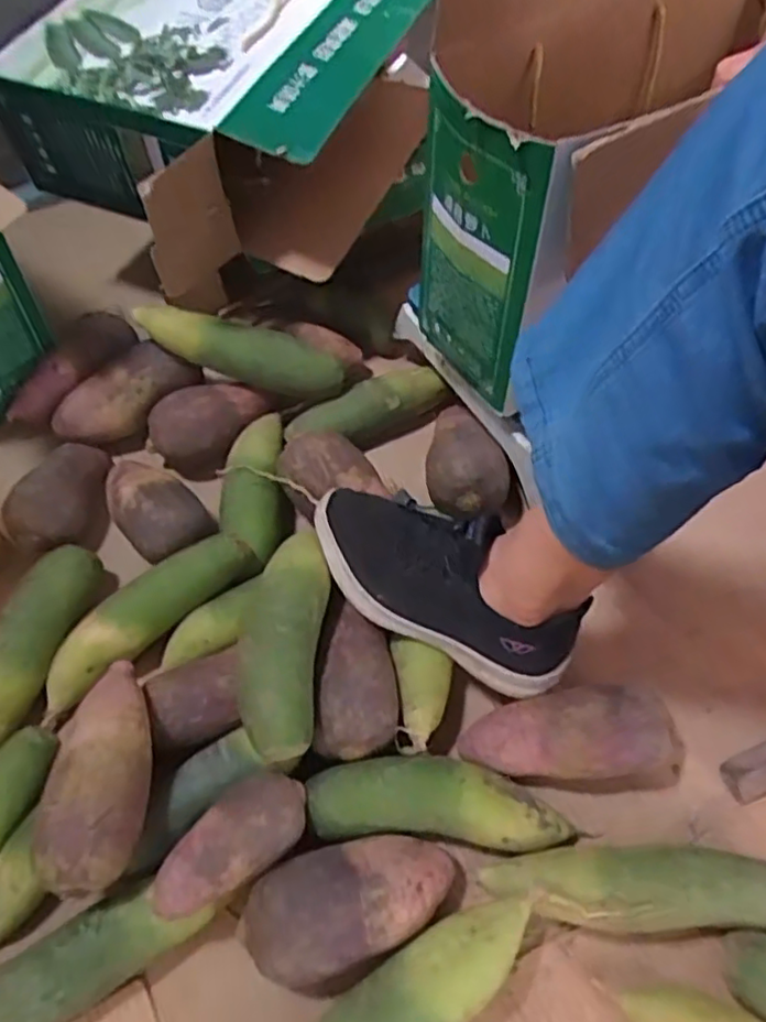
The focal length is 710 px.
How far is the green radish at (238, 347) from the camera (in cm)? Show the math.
Edges: (131, 316), (345, 380)
Actual size ≈ 22.9 cm
Size in the image = √((345 - 131)² + (380 - 316)²) = 223 px
Depth = focal length × actual size / size in the image = 710 × 22.9 / 223 = 72.9 cm
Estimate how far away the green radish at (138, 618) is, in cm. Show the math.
Edges: (45, 692), (243, 542)
Actual size ≈ 21.6 cm
Size in the image = √((243 - 45)² + (692 - 542)²) = 248 px
Depth = focal length × actual size / size in the image = 710 × 21.6 / 248 = 61.8 cm
